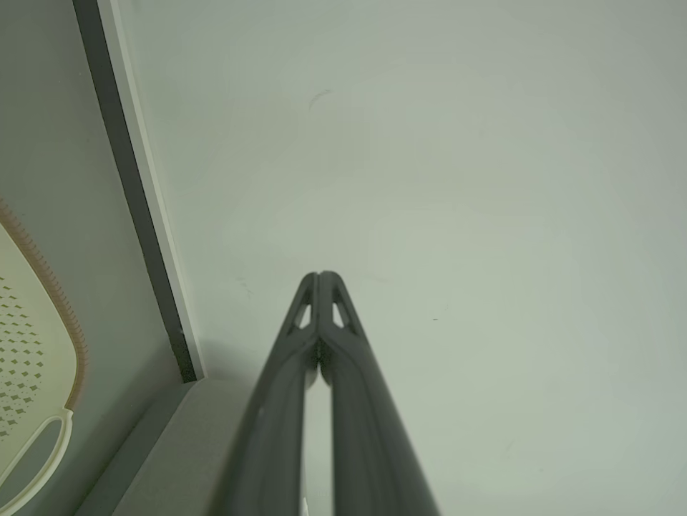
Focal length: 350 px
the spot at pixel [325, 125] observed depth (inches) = 16.4
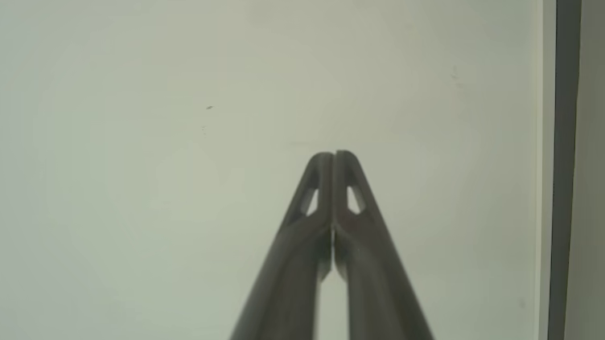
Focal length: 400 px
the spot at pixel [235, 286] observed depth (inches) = 26.2
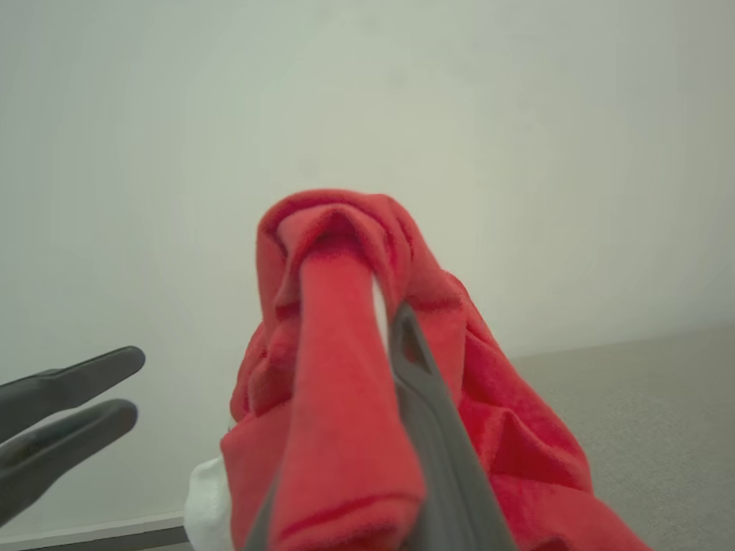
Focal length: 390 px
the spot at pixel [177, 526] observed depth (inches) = 26.7
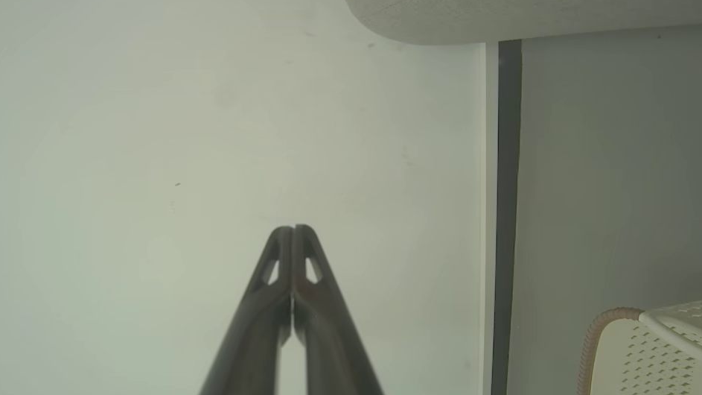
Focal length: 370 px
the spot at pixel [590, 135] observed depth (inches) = 19.9
